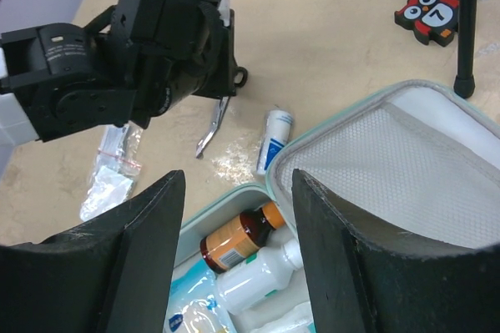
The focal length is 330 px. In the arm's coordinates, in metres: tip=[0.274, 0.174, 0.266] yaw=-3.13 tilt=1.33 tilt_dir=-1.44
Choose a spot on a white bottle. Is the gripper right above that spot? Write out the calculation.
White bottle: at (265, 274)
Where the gripper would land: (341, 240)
Offset right in the image ≈ -0.070 m
Offset up in the image ≈ -0.034 m
Image right, in the arm's axes = (cos(yaw), sin(yaw)) = (cos(-3.13), sin(-3.13)) = (-1.000, -0.012)
Image up, in the arm's axes = (-sin(yaw), cos(yaw)) = (0.012, -1.000)
Move = offset right × image right + offset up × image up = -0.070 × (-1.000, -0.012) + (-0.034) × (0.012, -1.000) = (0.070, 0.035) m
New position = tip + move = (0.274, 0.174) + (0.070, 0.035) = (0.344, 0.209) m
Length of the move = √(0.070² + 0.035²) = 0.078 m
Lined up (within 0.02 m)? 0.078 ≥ 0.02, so no
